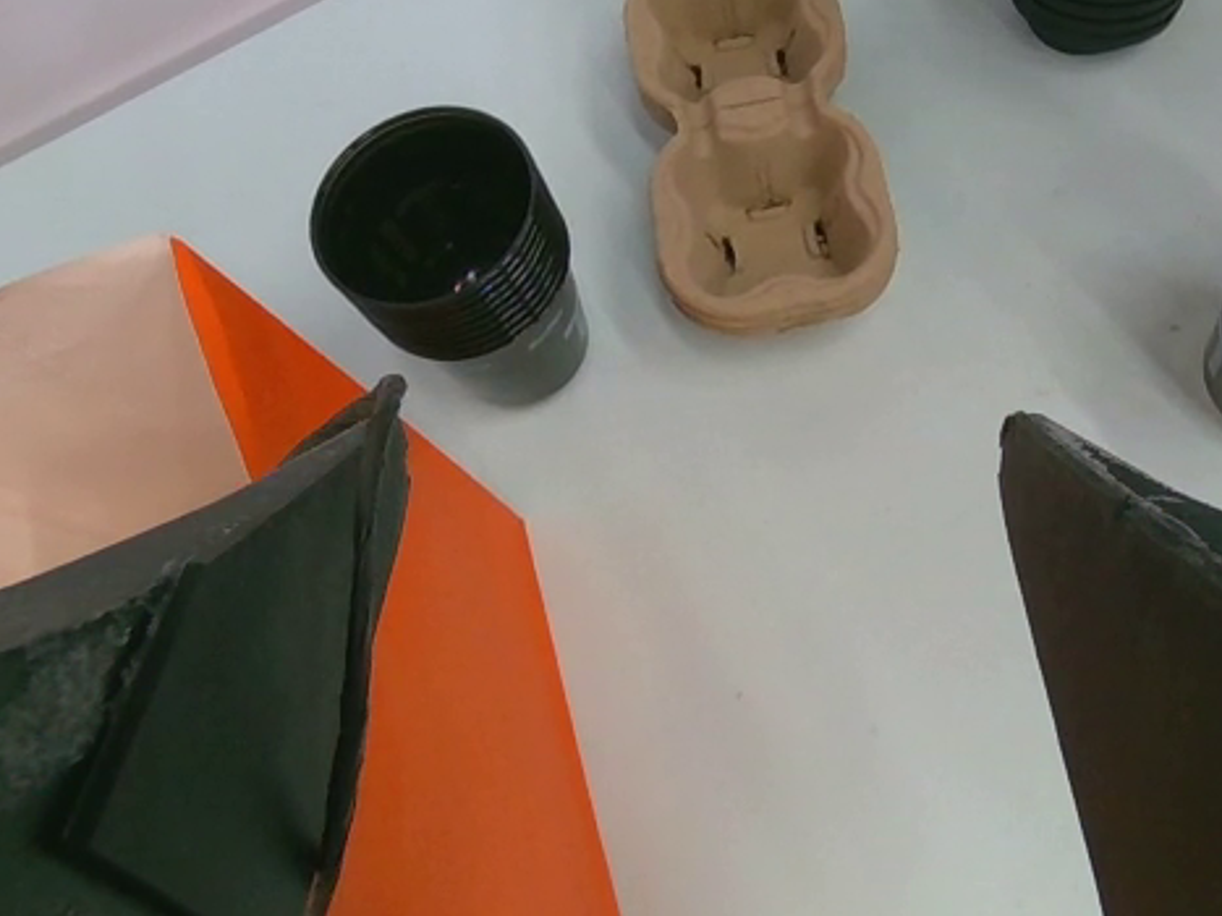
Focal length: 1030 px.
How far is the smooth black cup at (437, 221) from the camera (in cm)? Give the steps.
Real span ≈ 14.1 cm
Edges: (356, 140), (580, 364)
Span in the image = √((580 − 356)² + (364 − 140)²) = 317 px
Depth = focal length × real span ÷ span in the image = 1030 × 14.1 ÷ 317 = 45.8 cm
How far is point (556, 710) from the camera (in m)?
0.406
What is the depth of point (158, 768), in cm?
8.4
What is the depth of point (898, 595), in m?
0.433
